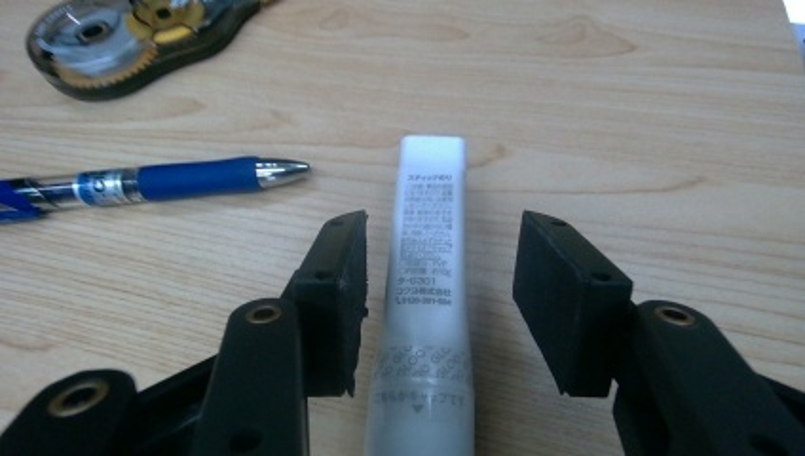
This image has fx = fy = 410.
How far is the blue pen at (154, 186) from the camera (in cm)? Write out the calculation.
Actual span ≈ 1.1 cm
Edge pixels: (153, 167), (156, 201)
Span in pixels = √((156 - 153)² + (201 - 167)²) = 34 px
Distance from the camera = focal length × actual span / span in pixels = 410 × 1.1 / 34 = 13.3 cm
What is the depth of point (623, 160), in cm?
14.0
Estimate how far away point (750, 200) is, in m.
0.131
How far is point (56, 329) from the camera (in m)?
0.120
